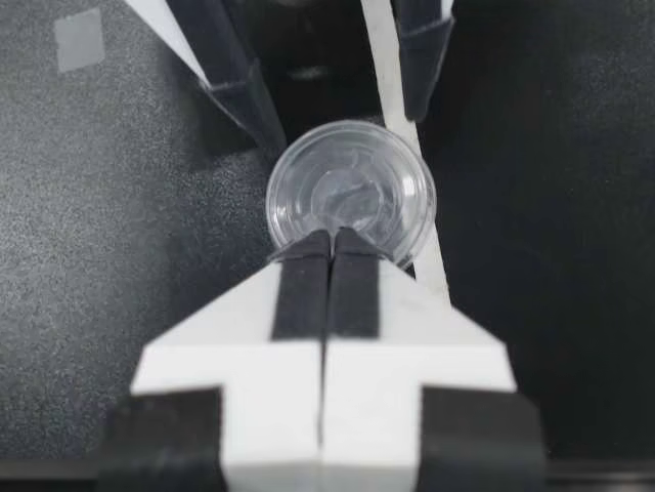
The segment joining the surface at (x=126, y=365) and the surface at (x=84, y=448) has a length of 0.03 meters.
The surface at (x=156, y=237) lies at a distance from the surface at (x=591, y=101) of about 0.15 meters.
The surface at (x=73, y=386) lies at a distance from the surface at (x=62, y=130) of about 0.09 meters.
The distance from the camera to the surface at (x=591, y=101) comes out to 0.20 meters.
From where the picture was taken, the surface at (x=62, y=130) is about 0.23 meters away.
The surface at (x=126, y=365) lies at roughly 0.21 meters from the camera.
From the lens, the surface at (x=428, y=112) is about 0.21 meters away.
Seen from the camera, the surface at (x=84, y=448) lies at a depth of 0.21 meters.
